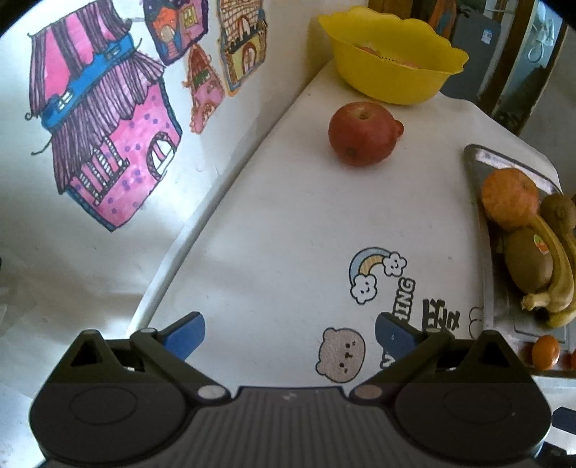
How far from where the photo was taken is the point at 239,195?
231 mm

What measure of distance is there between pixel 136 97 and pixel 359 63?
0.918 ft

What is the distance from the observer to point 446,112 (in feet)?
1.110

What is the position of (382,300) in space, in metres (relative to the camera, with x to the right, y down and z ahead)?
(0.069, 0.037, 0.189)

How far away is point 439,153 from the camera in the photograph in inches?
11.07

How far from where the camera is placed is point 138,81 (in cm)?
9.5

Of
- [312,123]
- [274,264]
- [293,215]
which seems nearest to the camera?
[274,264]

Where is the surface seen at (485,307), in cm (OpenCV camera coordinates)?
(15.9, 4.7, 17.2)

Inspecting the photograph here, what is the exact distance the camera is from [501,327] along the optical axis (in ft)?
0.573

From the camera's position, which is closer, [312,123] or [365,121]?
[365,121]

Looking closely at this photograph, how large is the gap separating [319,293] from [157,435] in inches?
6.22

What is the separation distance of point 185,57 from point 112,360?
0.154 metres

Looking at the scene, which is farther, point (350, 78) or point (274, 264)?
point (350, 78)

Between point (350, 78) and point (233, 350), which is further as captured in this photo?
point (350, 78)

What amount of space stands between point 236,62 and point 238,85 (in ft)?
0.073

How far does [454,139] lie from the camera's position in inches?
11.80

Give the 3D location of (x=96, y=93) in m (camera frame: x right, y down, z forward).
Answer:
(-0.083, -0.067, 0.077)

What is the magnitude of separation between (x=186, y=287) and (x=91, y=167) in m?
0.115

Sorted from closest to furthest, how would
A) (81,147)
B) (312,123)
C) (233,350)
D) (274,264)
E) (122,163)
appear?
(81,147)
(122,163)
(233,350)
(274,264)
(312,123)

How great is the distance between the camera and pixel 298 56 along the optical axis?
0.284m

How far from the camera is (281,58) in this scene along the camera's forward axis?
0.790ft

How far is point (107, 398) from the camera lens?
0.153 feet

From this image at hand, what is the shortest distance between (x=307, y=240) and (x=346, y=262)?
0.036 m
